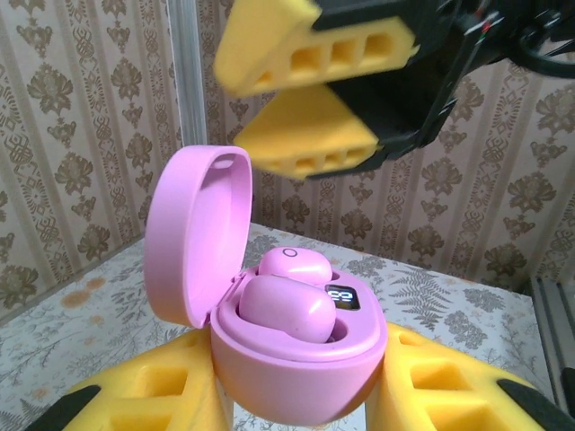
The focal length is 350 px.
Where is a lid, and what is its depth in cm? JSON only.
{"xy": [200, 170], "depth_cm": 6.3}
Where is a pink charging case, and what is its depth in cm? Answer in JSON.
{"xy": [290, 381], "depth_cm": 6.1}
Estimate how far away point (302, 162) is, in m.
0.166
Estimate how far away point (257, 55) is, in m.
0.106
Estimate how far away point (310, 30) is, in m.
0.099
